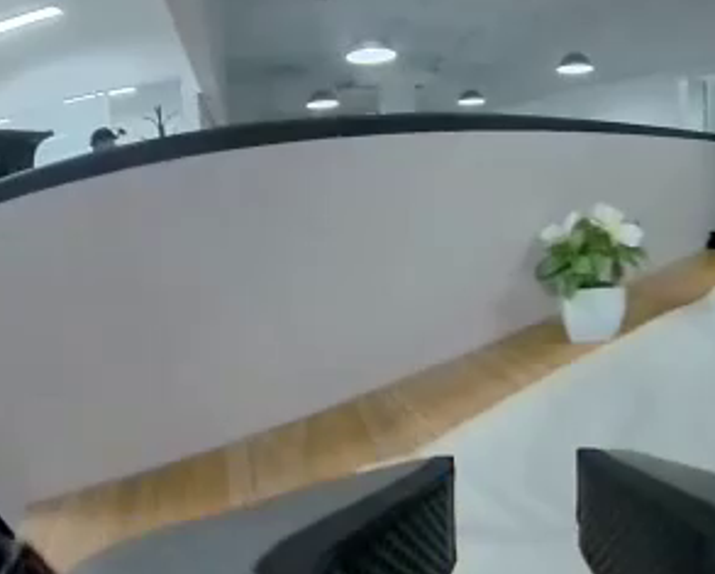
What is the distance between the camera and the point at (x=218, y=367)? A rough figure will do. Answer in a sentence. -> The z-distance from the camera to the point at (x=218, y=367) is 32 cm.
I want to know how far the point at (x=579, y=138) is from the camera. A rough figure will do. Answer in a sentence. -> Along the camera's viewing axis, the point at (x=579, y=138) is 36 cm out.
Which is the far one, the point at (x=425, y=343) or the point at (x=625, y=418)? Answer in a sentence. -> When the point at (x=425, y=343) and the point at (x=625, y=418) are compared by camera distance, the farther is the point at (x=425, y=343).
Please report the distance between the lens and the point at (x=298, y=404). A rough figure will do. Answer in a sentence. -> From where the picture was taken, the point at (x=298, y=404) is about 35 cm away.
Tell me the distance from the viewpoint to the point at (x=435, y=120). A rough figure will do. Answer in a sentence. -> Measured from the camera, the point at (x=435, y=120) is 31 cm away.
